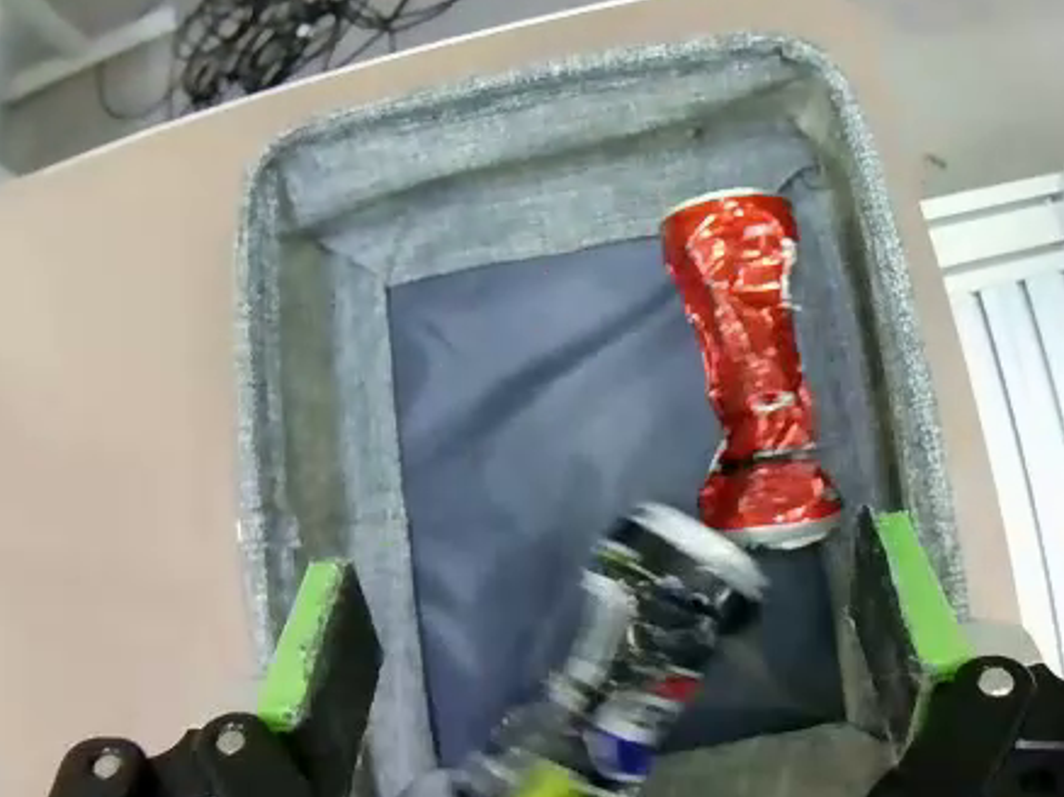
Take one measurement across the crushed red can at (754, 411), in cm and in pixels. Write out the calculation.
Actual span: about 12.4 cm
Edge pixels: (722, 192), (775, 545)
Apparent span = sqrt((775 - 722)^2 + (545 - 192)^2) = 357 px
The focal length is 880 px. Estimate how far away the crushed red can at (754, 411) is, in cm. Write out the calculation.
Distance from the camera = focal length * actual span / apparent span = 880 * 12.4 / 357 = 30.6 cm
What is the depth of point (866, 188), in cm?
27.1
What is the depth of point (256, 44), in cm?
146.6
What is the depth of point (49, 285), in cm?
41.0
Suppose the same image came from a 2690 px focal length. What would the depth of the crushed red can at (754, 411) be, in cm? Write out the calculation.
Distance from the camera = focal length * actual span / apparent span = 2690 * 12.4 / 357 = 93.4 cm
